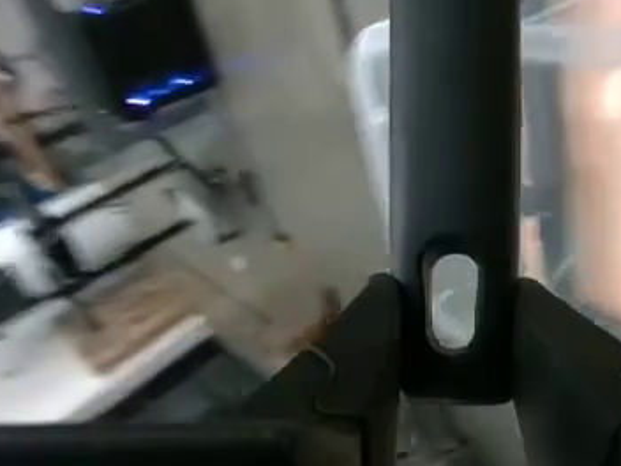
[request] Say whether the black handle at (x=454, y=117) is located less than 21 cm from the camera that shot this.
[reply] Yes.
[request] Tell me the distance between the camera and the spot at pixel (x=110, y=163).
[reply] 303 cm.
[request] Quick one: the spot at pixel (x=493, y=226) nearer the lens than the spot at pixel (x=272, y=265)?
[reply] Yes.
[request] Are the camera and the spot at pixel (x=110, y=308) separated by more than 190 cm?
[reply] Yes.
